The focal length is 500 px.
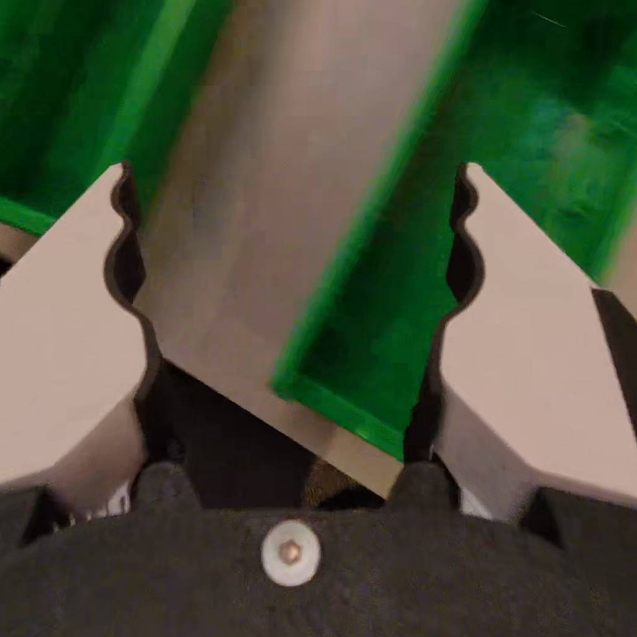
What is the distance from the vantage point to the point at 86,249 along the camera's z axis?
0.305 ft

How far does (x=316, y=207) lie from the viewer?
1.005ft

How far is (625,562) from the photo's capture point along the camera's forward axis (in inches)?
2.41

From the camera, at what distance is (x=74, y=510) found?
0.228 feet

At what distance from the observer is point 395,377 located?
12.37 inches

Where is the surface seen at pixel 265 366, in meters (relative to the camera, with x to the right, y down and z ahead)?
(-0.034, 0.024, 0.315)

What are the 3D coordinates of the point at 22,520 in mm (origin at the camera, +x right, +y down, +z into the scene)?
(-33, 21, 60)

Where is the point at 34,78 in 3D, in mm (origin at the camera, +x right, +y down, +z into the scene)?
(-168, -141, 260)

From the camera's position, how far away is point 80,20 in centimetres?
27.2

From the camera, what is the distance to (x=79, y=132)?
30.0cm

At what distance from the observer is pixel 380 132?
302 mm

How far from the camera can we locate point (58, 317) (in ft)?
0.27
